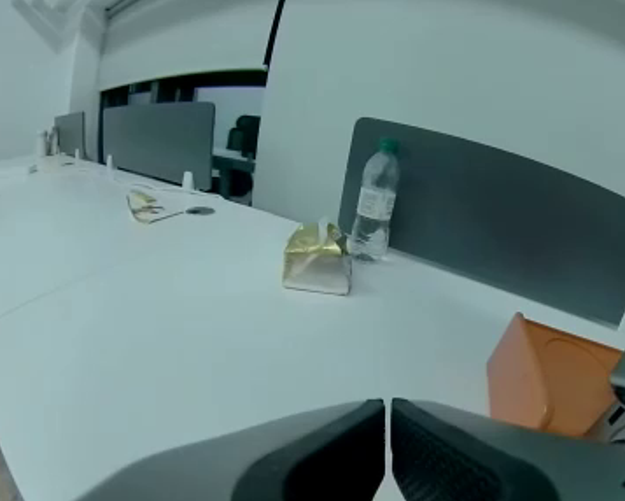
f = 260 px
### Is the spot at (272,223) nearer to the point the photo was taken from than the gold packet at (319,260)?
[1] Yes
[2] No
[2] No

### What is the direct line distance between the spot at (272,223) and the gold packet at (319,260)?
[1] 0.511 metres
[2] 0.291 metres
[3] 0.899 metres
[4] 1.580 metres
[2] 0.291 metres

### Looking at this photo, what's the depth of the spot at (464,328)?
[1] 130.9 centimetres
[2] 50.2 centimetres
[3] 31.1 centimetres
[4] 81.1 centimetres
[3] 31.1 centimetres

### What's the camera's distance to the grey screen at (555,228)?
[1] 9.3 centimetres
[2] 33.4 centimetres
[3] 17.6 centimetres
[2] 33.4 centimetres

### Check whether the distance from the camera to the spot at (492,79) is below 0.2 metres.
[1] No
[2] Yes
[1] No

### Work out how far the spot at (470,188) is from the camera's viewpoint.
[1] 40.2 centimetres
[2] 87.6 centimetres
[1] 40.2 centimetres

